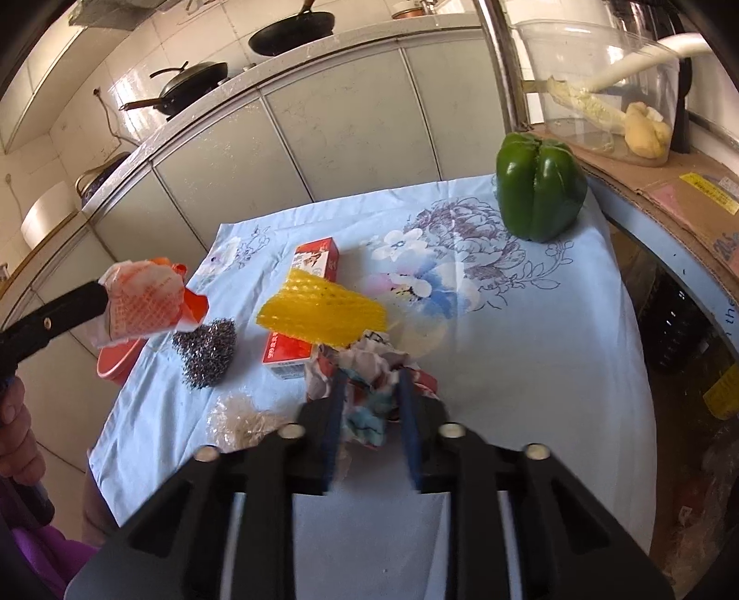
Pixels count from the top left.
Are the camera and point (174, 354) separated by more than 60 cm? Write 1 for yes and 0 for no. 0
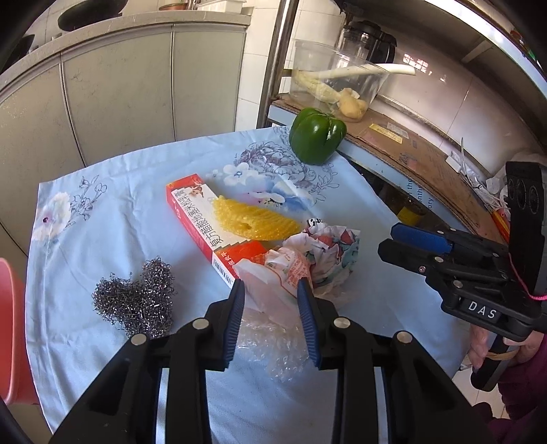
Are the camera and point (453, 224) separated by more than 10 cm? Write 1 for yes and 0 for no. 1
